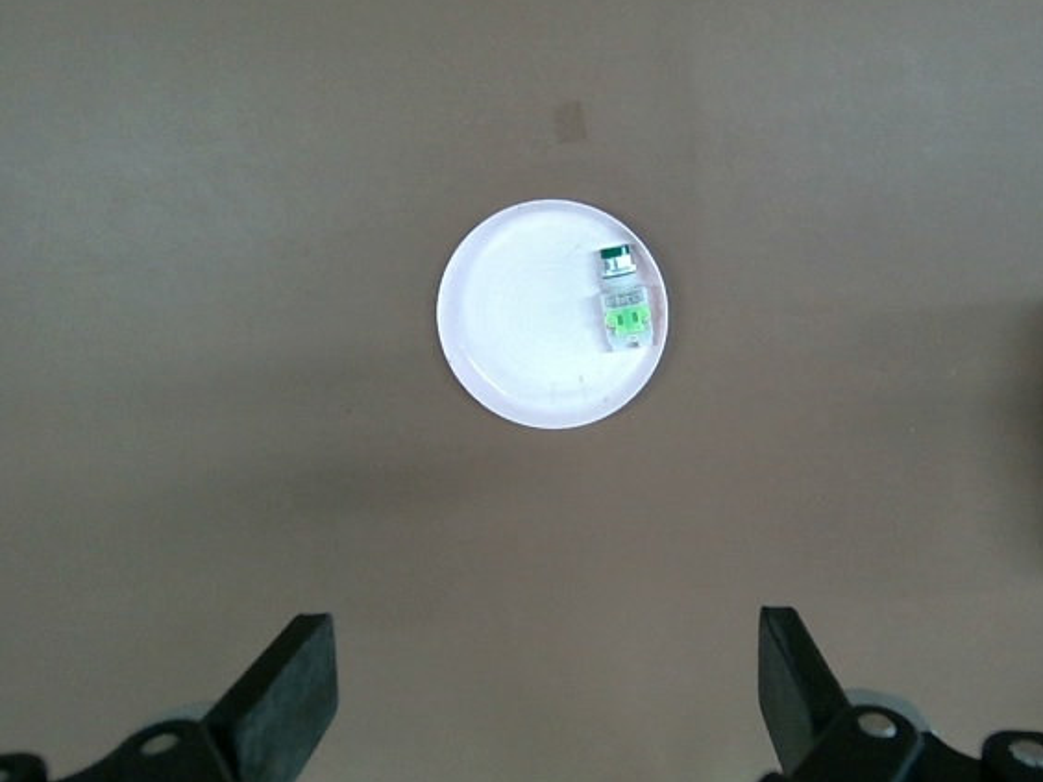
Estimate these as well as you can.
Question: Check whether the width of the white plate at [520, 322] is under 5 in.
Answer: No

